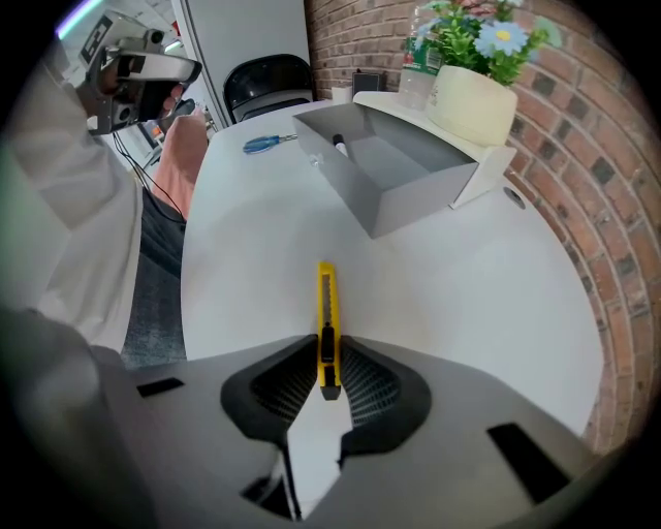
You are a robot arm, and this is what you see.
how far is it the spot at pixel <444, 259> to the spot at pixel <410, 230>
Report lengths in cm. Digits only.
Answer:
4.5
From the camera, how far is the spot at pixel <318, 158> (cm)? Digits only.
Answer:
16.7
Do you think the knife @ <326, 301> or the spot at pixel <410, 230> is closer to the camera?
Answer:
knife @ <326, 301>
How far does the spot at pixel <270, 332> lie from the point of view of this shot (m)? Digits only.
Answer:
0.113
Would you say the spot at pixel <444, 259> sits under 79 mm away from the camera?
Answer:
no
